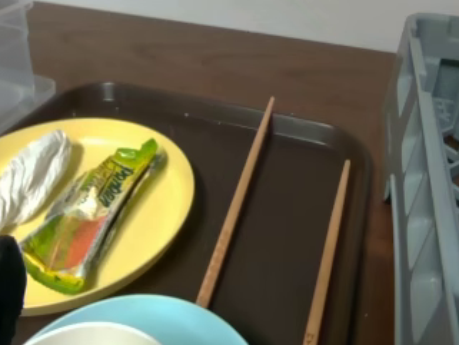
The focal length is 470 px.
To center on the wrapper located at (89, 214), the arm must translate left.
From the lens, the wrapper located at (89, 214) is about 320mm away.
